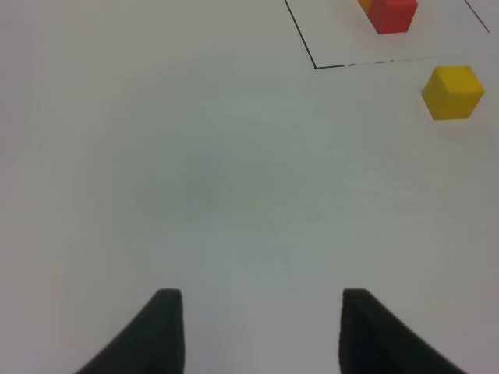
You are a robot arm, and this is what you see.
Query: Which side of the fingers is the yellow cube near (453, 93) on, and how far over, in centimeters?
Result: 19.7 centimeters right
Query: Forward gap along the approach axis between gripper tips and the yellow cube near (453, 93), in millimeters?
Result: 370 millimeters
